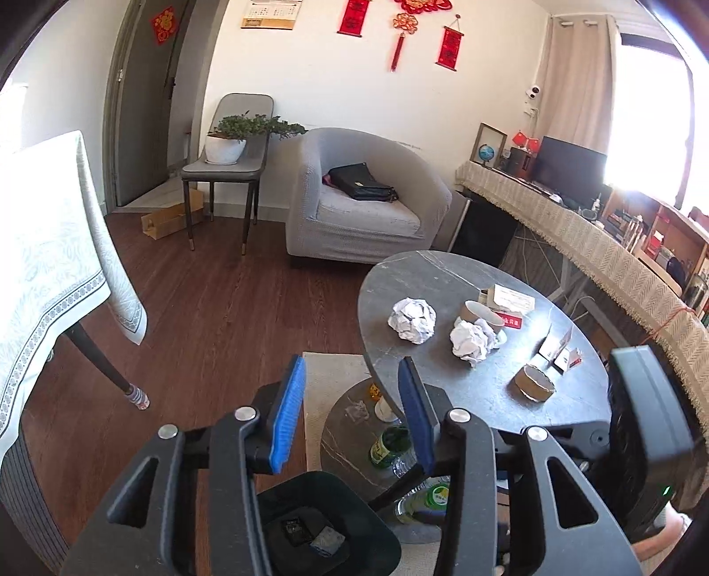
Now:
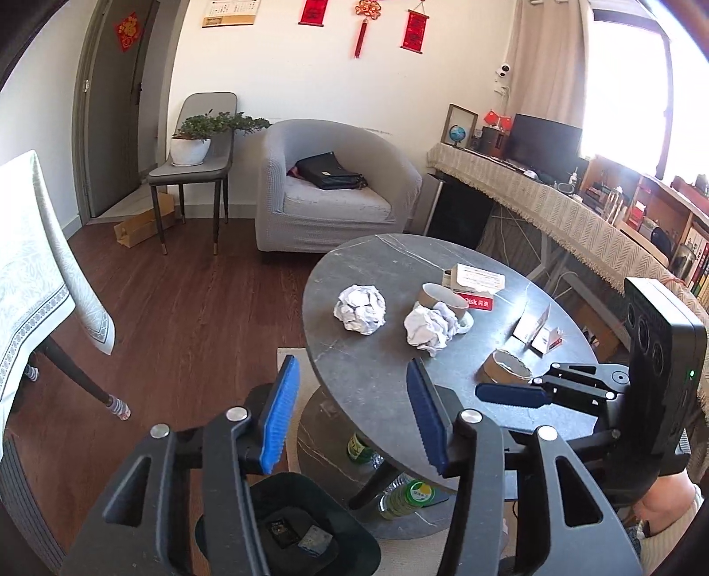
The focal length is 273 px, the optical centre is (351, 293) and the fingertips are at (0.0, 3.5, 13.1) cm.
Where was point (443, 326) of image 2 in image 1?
[484, 340]
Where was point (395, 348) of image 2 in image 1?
[441, 357]
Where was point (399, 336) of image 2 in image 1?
[445, 347]
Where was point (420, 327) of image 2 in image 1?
[465, 340]
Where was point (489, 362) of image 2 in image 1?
[520, 375]
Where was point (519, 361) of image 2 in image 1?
[545, 376]
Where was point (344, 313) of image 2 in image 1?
[400, 323]
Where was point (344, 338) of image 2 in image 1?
[397, 346]
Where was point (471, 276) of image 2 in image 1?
[506, 297]
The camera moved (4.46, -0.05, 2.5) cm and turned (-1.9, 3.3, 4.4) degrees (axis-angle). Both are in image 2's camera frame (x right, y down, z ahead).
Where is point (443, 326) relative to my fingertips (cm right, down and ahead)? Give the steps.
Match in image 1: (484, 340)
Lens distortion: too large to triangulate
Depth by eye ≈ 26.7 cm
Right of the camera ≈ 9.4 cm
Down from the camera ≈ 3.4 cm
From the fingertips = (right, down, depth) - fingertips = (9.4, 3.4, 26.7) - (0.0, 3.5, 13.1) = (9.4, -0.1, 13.6) cm
Would closing now pinch that exact spot? no
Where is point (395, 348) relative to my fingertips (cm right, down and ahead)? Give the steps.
Match in image 1: (441, 357)
Lens distortion: too large to triangulate
Depth by eye ≈ 27.2 cm
Right of the camera = (x - centre x) · depth / focal length = (395 - 351) · 27.2 / 273 = 4.4 cm
Down from the camera = (y - centre y) · depth / focal length = (348 - 293) · 27.2 / 273 = 5.5 cm
From the fingertips = (right, down, depth) - fingertips = (4.4, 5.5, 27.2) - (0.0, 3.5, 13.1) = (4.4, 2.0, 14.1) cm
Would closing now pinch that exact spot? no
